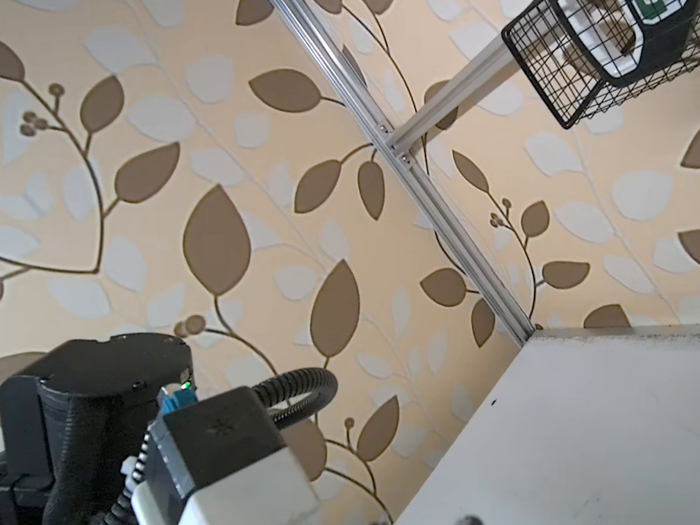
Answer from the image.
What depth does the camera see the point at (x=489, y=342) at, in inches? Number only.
35
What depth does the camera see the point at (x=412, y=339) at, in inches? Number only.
33
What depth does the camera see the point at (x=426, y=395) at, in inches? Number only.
32
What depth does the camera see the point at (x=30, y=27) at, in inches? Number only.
28
